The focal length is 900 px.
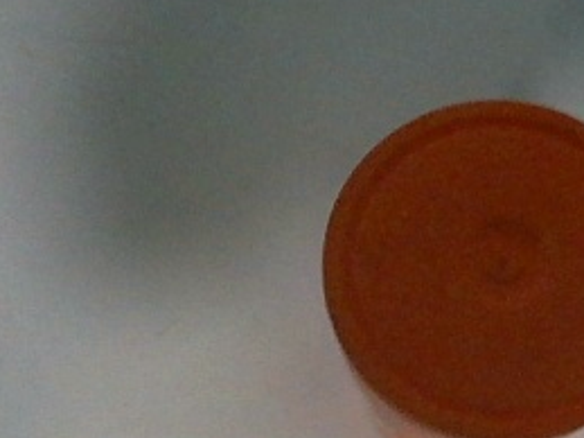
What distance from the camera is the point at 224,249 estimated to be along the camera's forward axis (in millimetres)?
202

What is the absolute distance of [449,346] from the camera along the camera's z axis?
0.109m

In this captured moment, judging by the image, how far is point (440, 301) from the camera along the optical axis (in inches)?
4.36

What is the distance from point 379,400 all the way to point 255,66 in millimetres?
123

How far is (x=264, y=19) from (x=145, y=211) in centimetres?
5.4

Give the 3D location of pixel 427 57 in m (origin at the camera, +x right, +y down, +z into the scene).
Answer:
(0.032, -0.038, 0.215)

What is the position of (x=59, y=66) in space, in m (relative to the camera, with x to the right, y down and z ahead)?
(-0.052, -0.034, 0.220)

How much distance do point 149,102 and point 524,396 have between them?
0.134 m

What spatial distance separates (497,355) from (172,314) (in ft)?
0.341

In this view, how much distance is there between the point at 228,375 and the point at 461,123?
94 millimetres

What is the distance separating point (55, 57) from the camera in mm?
221

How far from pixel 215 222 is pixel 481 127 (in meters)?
0.096

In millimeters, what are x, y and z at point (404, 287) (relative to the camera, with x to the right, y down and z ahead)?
(14, 9, 112)

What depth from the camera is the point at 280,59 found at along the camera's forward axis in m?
0.217

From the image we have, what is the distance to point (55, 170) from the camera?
0.212 m

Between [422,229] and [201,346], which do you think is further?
[201,346]

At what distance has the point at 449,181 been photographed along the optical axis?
0.381 ft

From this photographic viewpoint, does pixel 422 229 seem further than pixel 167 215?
No

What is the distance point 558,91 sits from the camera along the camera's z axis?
8.20 inches

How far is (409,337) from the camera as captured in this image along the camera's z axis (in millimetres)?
110

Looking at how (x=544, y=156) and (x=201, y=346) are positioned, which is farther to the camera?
(x=201, y=346)
